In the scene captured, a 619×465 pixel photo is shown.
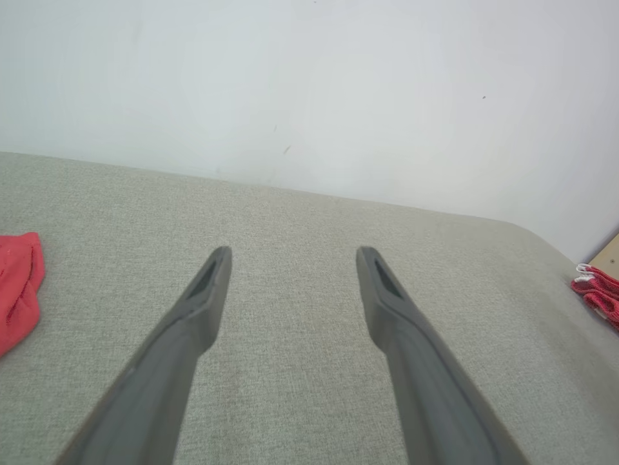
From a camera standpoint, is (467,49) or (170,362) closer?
(170,362)

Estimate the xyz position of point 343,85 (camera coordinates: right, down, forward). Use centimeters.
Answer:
(5.8, -25.6, 54.7)

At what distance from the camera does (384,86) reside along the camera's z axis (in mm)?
568

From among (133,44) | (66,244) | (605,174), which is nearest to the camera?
(66,244)

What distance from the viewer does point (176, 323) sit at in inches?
2.91

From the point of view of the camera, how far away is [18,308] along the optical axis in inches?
6.85

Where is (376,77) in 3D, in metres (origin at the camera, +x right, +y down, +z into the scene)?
(0.118, -0.273, 0.555)

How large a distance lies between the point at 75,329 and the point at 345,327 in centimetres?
19.4

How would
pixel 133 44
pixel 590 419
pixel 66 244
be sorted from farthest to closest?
1. pixel 133 44
2. pixel 590 419
3. pixel 66 244

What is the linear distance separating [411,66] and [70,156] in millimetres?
604

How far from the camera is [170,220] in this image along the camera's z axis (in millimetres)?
300

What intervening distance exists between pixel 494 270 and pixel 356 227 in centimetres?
19.6

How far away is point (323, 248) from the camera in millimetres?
338

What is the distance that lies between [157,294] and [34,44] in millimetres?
433

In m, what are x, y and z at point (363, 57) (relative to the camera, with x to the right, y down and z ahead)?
(0.090, -0.295, 0.527)

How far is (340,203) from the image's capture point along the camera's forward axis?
46.2 cm

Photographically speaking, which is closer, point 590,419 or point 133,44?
point 590,419

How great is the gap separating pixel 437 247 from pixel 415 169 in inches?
12.60

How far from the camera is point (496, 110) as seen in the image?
2.186 feet

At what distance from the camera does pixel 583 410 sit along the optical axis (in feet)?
0.956

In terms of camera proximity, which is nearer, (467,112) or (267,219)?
(267,219)

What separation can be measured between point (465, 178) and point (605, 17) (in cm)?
40.3

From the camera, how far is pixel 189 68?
1.513ft
